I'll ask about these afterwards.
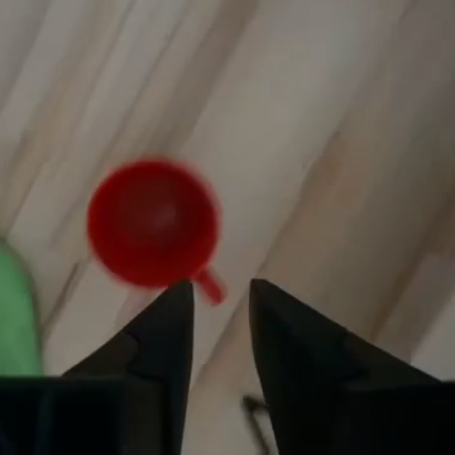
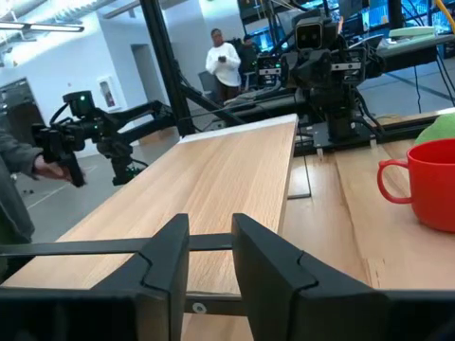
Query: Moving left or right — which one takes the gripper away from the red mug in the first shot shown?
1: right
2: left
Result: 1
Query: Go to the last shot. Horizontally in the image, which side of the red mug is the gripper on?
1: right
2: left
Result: 2
